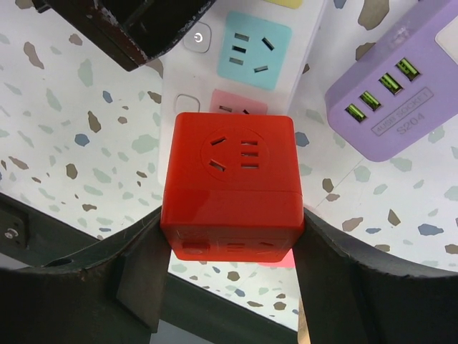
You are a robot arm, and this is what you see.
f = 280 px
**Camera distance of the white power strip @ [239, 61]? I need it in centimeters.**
It's 15.0 cm away.

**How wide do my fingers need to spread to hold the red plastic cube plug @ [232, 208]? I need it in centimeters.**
6.0 cm

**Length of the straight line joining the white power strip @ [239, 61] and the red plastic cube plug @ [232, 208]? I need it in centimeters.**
Approximately 8.1 cm.

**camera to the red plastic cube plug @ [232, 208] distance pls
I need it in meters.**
0.119 m, roughly.

